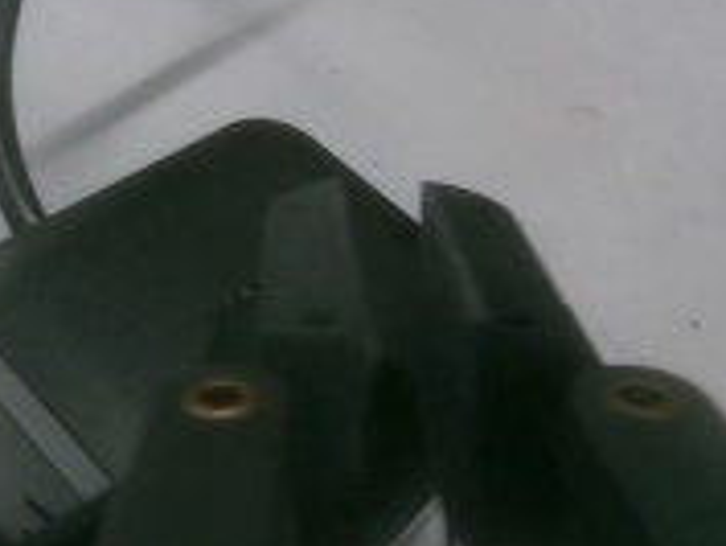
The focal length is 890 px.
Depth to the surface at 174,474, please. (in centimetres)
Its depth is about 6.3 centimetres.
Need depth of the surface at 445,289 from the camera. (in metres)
The surface at 445,289 sits about 0.089 metres away.
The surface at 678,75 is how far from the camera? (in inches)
The camera is 11.5 inches from the surface at 678,75.
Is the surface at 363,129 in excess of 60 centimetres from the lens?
no
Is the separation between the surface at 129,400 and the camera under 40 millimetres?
no
